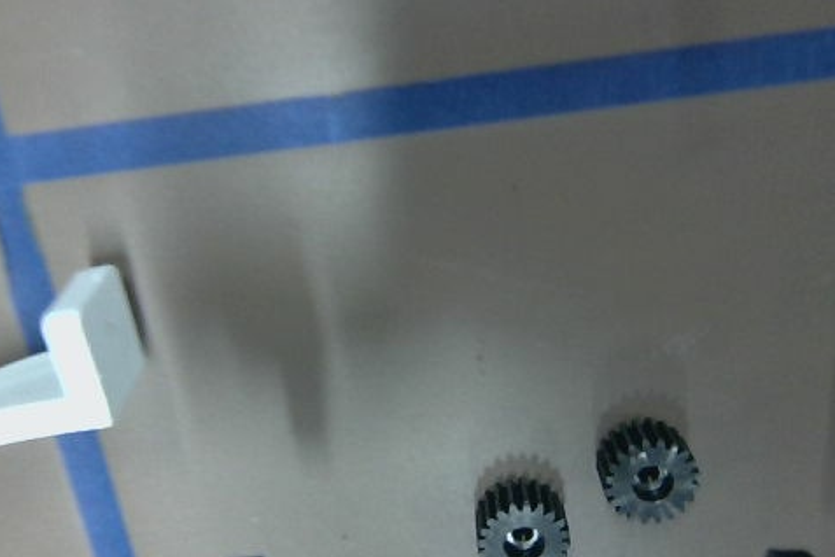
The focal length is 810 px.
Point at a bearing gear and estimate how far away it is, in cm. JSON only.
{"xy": [646, 465], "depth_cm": 18.0}
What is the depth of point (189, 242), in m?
0.17
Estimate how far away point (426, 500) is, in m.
0.19
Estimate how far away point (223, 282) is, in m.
0.18
